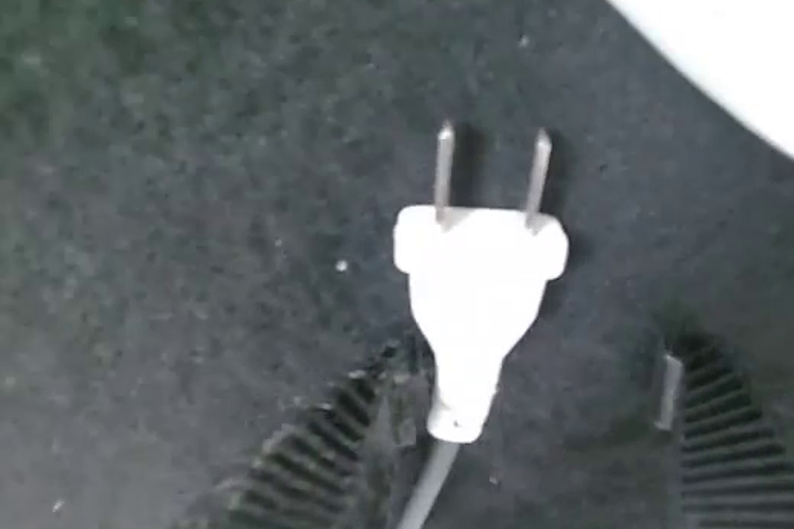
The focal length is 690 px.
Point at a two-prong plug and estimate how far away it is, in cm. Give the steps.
Location: (478, 282)
Edge pixels: (408, 300), (562, 272)
Size in the image = sqrt((562 - 408)**2 + (300 - 272)**2) = 157 px
True size ~ 2.4 cm
Distance from the camera = focal length * true size / size in the image = 690 * 2.4 / 157 = 10.5 cm
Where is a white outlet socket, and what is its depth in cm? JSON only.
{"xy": [765, 14], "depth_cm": 7.6}
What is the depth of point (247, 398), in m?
0.118
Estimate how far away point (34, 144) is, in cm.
9.9
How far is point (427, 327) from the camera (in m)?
0.107
